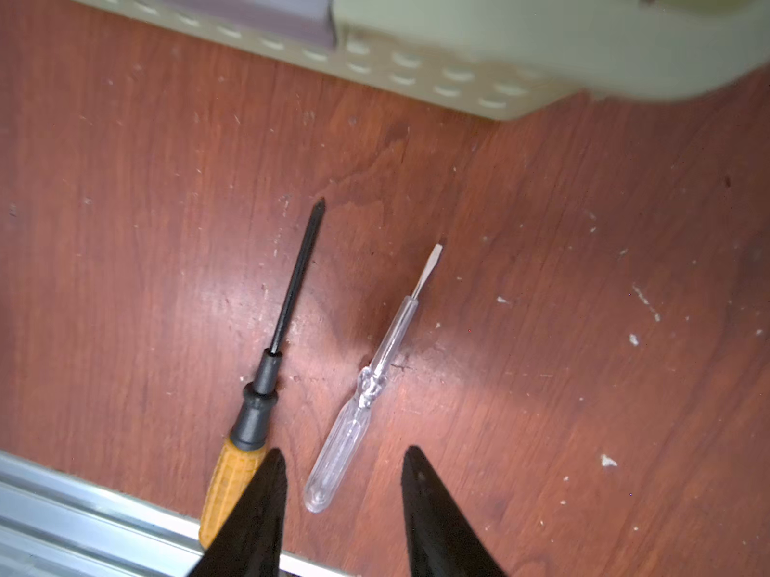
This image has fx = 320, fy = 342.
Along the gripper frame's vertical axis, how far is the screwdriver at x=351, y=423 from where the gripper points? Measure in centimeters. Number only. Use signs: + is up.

-3

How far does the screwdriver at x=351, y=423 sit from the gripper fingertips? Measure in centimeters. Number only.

5

